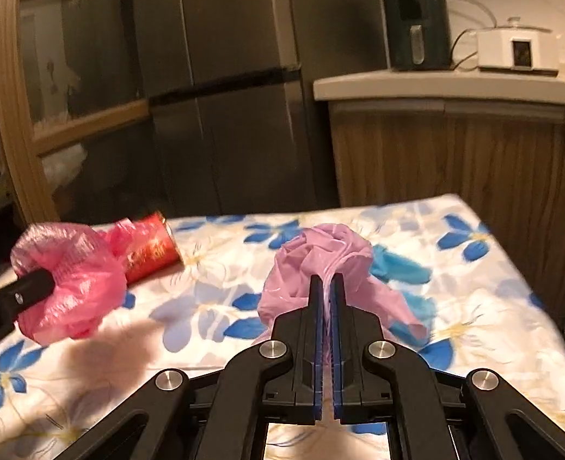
(1) distance from camera to the spot at [237, 417] (metres)?
Solution: 0.062 m
(2) Guess how far the spot at [200, 179] is from the lens. (Unit: metres)
Solution: 1.129 m
(3) What's the camera's distance to the spot at [185, 159] (metres)?
Solution: 1.134 m
(4) What is the true 3D distance from the spot at [462, 163] to the spot at [169, 388] (metres)?
Solution: 0.781 m
(5) which one closer to camera, the spot at [563, 62] or the spot at [169, 388]?
Solution: the spot at [169, 388]
(6) Which of the spot at [391, 52] and the spot at [462, 163] is at the front, depth-wise?
Solution: the spot at [462, 163]
(7) Work out how far the spot at [185, 159] is from the spot at [391, 52]. (Unit: metres)
Solution: 0.799 m
